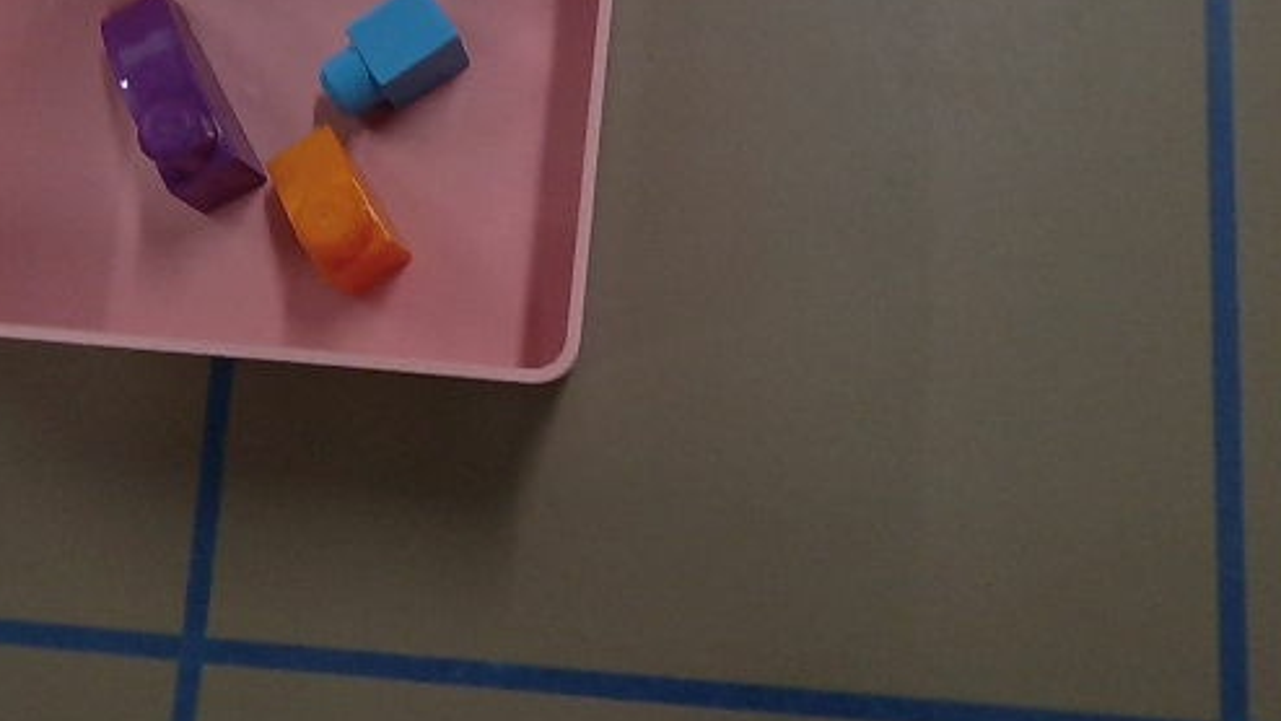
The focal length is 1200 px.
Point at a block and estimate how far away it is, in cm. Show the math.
Position in the image: (340, 226)
Edges: (293, 150), (378, 283)
Size in pixels = sqrt((378 - 293)**2 + (283 - 150)**2) = 158 px
Physical size ~ 6.4 cm
Depth = focal length * physical size / size in pixels = 1200 * 6.4 / 158 = 48.6 cm
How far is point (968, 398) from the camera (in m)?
0.46
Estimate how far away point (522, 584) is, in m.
0.47
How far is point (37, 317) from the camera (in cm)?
51.0
